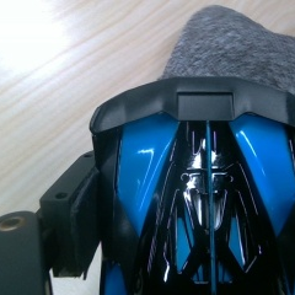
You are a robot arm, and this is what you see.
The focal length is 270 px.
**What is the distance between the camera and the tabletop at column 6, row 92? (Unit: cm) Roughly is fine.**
It's roughly 19cm from the lens.

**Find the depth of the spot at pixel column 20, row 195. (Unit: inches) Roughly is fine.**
Estimated at 6in.

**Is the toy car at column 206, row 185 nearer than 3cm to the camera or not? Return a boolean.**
False

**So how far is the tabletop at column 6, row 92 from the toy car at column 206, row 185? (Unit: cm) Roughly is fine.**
Roughly 17cm.

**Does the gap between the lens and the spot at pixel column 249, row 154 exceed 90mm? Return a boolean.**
False

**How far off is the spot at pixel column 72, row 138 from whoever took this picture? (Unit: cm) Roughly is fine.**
Roughly 17cm from the viewpoint.

